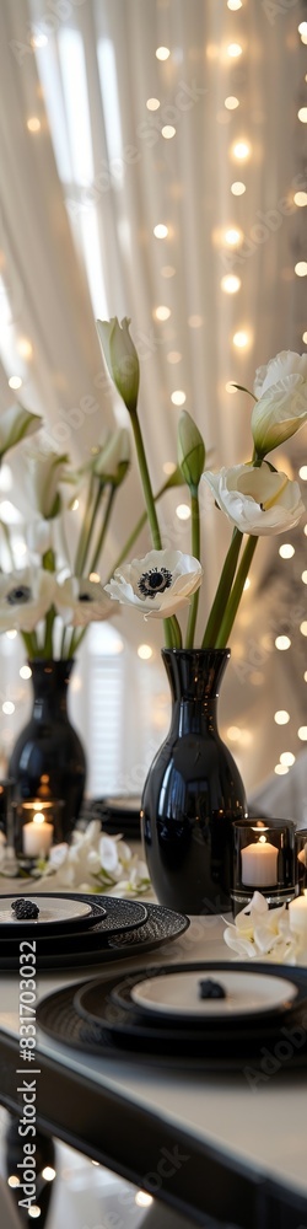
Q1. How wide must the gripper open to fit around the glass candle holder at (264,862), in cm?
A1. 6.1 cm

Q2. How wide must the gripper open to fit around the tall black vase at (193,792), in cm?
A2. 10.6 cm

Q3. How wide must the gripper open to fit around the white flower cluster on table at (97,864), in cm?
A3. 11.5 cm

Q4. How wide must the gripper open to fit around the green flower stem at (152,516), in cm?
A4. 0.8 cm

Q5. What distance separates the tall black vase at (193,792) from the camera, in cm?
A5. 201.5 cm

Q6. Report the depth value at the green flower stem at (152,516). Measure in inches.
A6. 82.2 in

